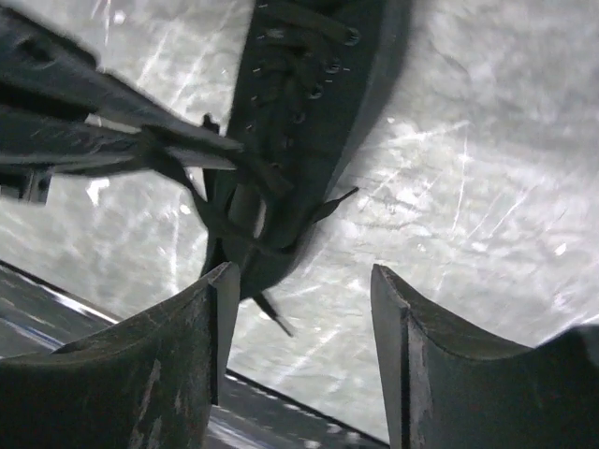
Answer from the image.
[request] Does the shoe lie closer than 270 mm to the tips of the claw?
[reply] yes
